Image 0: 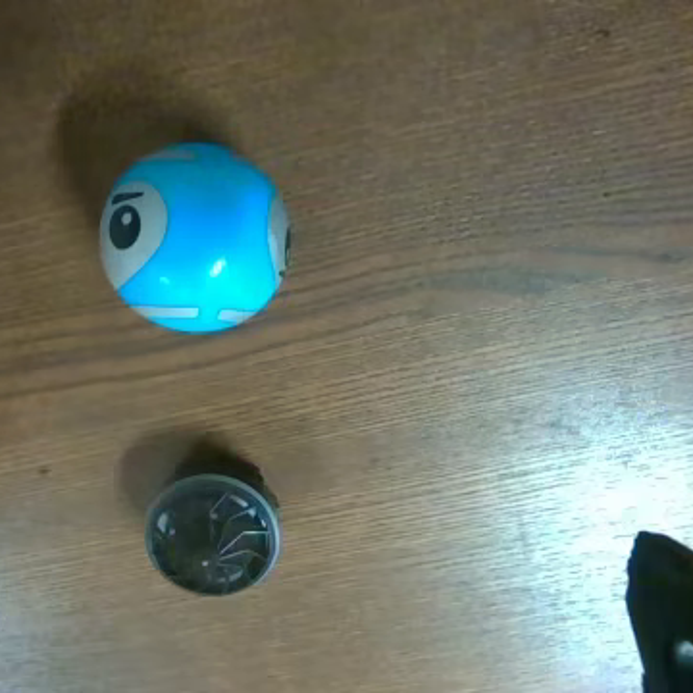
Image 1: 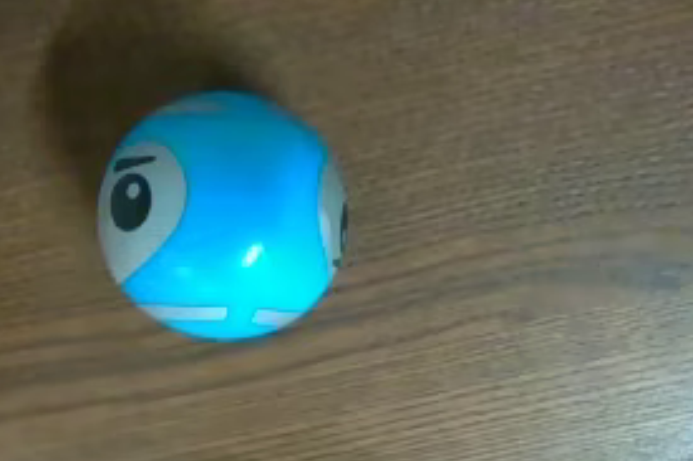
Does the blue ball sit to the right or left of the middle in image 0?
left

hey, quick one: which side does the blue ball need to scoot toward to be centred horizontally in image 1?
right

